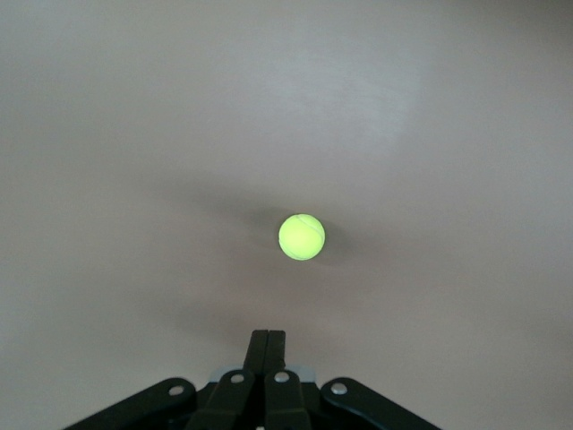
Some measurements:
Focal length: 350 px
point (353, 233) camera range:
0.53 m
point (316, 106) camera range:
0.49 m
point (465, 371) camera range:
0.57 m
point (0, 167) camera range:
0.54 m
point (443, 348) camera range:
0.56 m
